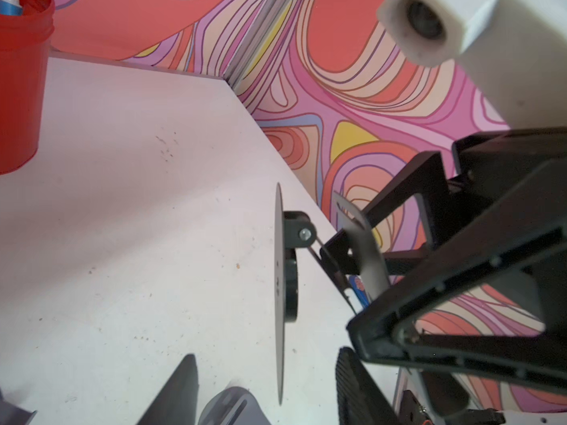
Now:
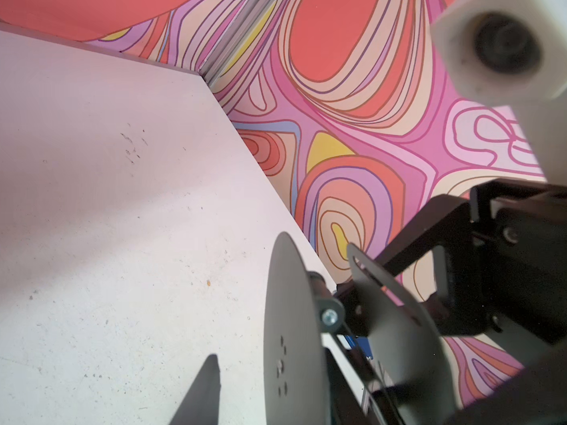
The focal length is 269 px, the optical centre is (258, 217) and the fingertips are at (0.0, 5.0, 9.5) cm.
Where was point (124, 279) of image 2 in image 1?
[164, 259]
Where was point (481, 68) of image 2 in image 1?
[418, 38]
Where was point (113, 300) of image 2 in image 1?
[155, 278]
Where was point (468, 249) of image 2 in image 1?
[444, 194]
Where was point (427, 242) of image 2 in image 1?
[406, 190]
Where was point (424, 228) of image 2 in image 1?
[402, 179]
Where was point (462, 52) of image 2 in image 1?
[402, 27]
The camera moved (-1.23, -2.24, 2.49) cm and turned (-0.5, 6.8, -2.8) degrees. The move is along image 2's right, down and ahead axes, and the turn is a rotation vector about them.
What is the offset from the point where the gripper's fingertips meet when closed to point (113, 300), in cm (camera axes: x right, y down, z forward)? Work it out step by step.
Match in image 1: (155, 278)
Lens distortion: small
Without the rotation = (155, 278) rotated by (0.5, -6.8, 2.8) degrees = (114, 273)
Disparity in y = 273 - 300 = -27 px
Pixels from centre = 273 - 217 = 56 px
Depth = (focal length · move down - pixels from centre · move ahead) / disparity = (269 · (-2.24) - 56 · 2.49) / (-27) = (-602.56 - 139.44) / (-27) = -742 / (-27) = 27.5 cm
Right of the camera ≈ -14.8 cm
Down from the camera ≈ 8.0 cm
From the fingertips = (right, down, depth) - fingertips = (-14.8, 8.0, 27.5) - (0.0, 5.0, 9.5) = (-14.8, 3.0, 18.0) cm
Would the fingertips close on that exact spot? no
